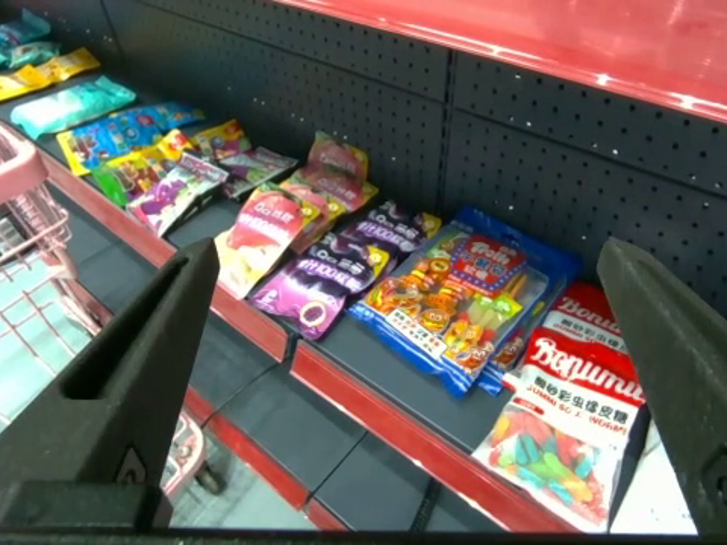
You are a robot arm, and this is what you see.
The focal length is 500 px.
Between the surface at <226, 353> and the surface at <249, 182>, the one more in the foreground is the surface at <249, 182>.
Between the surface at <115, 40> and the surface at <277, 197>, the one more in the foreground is the surface at <277, 197>.
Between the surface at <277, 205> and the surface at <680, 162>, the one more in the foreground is the surface at <680, 162>.
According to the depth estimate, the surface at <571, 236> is sixty-two centimetres from the camera.
